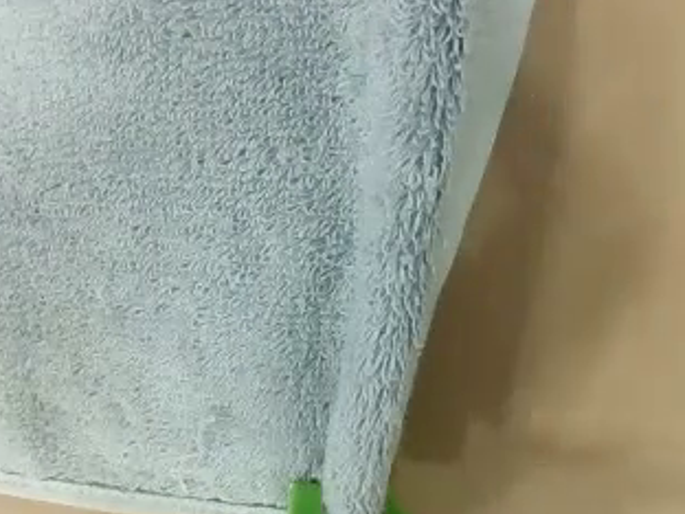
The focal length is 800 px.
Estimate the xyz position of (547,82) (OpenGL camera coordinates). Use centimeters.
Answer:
(3.2, 2.8, -12.0)

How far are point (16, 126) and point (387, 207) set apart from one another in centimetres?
7.4

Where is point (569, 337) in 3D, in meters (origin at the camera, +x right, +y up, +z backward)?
(0.039, -0.013, -0.132)

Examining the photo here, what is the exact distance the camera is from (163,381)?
15.3cm

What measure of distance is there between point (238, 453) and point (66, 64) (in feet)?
0.268

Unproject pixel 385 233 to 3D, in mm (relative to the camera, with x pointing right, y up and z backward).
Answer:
(7, 4, -127)

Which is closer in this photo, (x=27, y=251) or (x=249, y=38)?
(x=249, y=38)

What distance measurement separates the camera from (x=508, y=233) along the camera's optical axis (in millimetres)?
129

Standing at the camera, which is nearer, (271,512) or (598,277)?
(598,277)

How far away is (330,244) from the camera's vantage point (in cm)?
13.5

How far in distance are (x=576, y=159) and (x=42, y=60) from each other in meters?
0.096

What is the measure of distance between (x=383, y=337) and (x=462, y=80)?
4.3 centimetres

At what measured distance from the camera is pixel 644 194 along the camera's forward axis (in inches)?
4.78

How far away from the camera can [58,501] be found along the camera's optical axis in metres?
0.170

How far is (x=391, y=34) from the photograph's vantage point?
4.69 inches

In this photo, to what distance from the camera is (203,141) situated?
13.5cm

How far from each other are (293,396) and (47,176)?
63 mm

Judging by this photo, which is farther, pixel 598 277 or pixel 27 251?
pixel 27 251

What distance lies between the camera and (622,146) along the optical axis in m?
0.120

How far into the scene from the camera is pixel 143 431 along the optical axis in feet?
0.519

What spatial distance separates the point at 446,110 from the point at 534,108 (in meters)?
0.015
